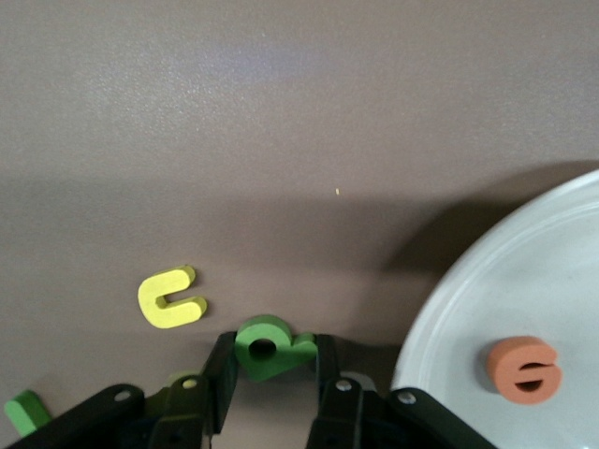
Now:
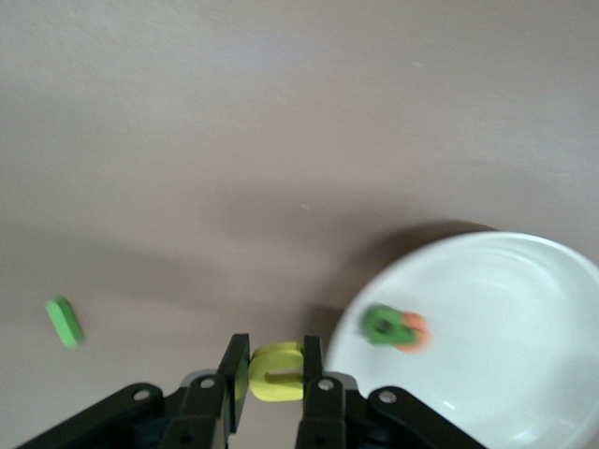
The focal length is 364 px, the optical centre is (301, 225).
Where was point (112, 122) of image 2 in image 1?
[38, 130]
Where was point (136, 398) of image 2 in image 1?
on the gripper
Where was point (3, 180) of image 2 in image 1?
out of view
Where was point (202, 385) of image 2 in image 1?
on the gripper
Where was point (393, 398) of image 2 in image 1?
on the gripper
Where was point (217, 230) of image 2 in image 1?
[211, 255]
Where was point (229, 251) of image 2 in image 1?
[235, 282]
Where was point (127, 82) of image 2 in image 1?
[45, 69]
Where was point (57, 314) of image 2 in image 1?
[18, 416]
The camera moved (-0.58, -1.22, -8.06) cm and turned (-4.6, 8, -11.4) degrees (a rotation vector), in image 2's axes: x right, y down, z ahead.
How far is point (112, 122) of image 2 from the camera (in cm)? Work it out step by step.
Match in image 1: (38, 130)
Lens distortion: small
Corrected for the turn = (38, 130) rotated by (4.6, -8, 11.4) degrees = (-27, 20)
Parallax in x = -27 - 112 = -139 px
Pixels from centre = -27 - 301 = -328 px
Depth = (focal length · move right - pixels from centre · move ahead) / parallax = (364 · (-0.58) - (-328) · (-8.06)) / (-139) = (-211.12 - 2643.68) / (-139) = -2854.8 / (-139) = 20.5 cm
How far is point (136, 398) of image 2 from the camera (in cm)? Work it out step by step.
Match in image 1: it moves with the camera, so can't triangulate
Depth ≈ 10.8 cm
